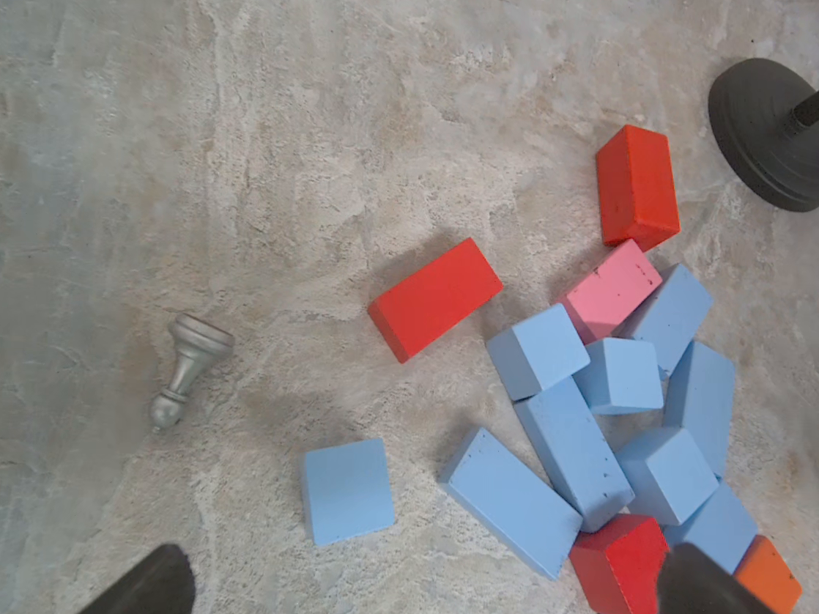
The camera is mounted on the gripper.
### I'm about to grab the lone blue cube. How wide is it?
3.0 cm

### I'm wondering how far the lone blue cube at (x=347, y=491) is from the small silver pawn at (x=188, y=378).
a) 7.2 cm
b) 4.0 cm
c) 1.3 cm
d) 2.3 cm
a

